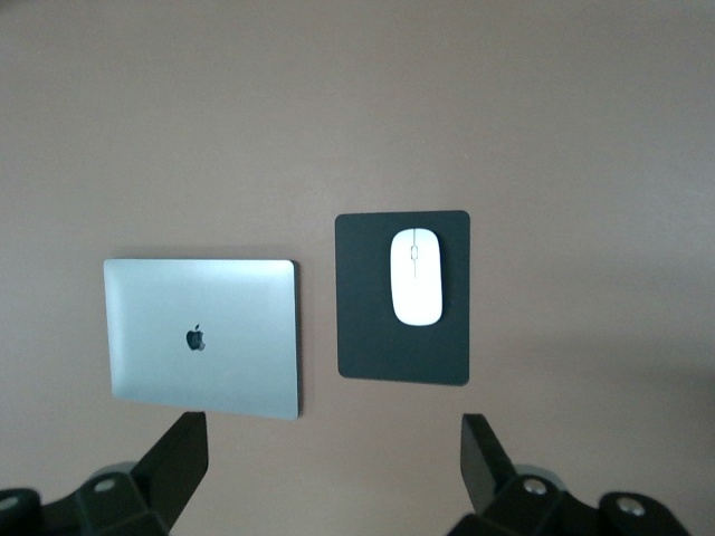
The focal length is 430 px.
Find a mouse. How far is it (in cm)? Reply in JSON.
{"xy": [416, 257], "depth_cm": 49.6}
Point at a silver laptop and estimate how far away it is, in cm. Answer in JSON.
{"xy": [202, 332], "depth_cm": 59.6}
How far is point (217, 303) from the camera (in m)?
0.585
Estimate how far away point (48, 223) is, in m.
0.662
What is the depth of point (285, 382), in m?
0.570
